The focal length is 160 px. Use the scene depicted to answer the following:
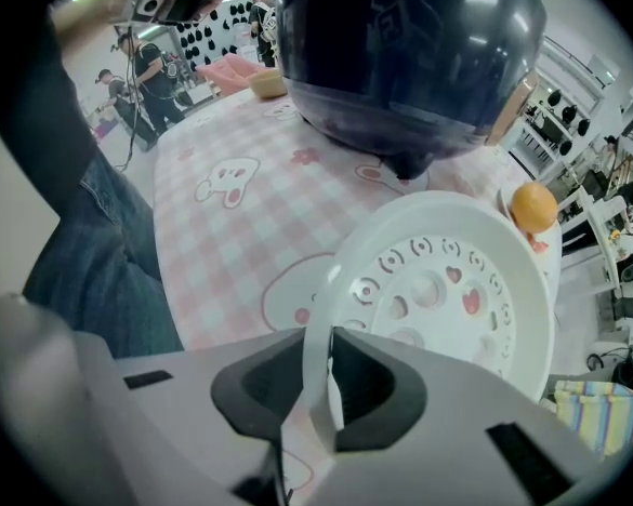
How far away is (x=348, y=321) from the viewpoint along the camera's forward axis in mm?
119

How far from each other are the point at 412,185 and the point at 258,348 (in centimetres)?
20.8

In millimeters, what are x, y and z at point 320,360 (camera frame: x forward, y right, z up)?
(90, 2, -66)

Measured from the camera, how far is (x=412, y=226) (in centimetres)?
12.6

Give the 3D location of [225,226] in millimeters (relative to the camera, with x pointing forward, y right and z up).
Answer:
(158, -95, 27)

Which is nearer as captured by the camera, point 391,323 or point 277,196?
point 391,323

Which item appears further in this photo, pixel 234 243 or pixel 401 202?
pixel 234 243

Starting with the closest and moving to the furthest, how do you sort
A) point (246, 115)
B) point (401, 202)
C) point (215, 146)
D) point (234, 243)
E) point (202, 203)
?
point (401, 202) < point (234, 243) < point (202, 203) < point (215, 146) < point (246, 115)

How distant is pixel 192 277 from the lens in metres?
0.14

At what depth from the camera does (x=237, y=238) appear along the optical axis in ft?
0.50

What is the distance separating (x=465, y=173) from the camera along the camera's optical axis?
0.546 ft

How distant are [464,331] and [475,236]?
9.5 centimetres

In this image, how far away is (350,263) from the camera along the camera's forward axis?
0.356 feet

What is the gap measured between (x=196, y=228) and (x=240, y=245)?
66mm

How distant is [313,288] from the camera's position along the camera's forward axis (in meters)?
0.13

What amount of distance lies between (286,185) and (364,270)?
0.12 metres

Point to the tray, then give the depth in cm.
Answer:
(456, 300), 12.2 cm

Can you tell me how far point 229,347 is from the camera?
0.229 feet
